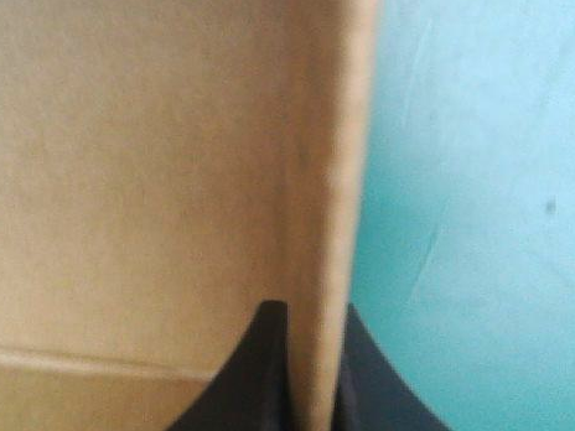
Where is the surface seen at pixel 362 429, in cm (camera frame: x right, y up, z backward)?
(0.9, -2.7, -7.8)

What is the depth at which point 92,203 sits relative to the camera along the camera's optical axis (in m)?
0.195

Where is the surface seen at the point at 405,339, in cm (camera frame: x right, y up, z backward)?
(3.9, -4.1, -20.3)

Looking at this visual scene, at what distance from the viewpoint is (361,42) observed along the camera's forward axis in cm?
17.9

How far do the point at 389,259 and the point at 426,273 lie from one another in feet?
0.042

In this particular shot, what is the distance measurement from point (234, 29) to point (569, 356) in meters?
0.146

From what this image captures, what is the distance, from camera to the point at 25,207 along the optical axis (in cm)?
19.7

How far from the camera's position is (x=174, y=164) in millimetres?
190

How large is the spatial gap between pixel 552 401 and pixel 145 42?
0.558 ft

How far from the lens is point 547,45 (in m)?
0.176

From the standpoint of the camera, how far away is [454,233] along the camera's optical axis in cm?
19.3

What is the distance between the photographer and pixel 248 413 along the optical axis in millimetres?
81

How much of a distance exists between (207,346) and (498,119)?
11.8 cm

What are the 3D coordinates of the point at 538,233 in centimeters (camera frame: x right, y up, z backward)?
(7.8, -0.5, -18.9)

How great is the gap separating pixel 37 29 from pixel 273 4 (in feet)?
0.226

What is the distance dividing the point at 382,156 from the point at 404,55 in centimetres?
3.1

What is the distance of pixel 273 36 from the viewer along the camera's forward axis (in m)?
0.174

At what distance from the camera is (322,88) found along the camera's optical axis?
0.180 m
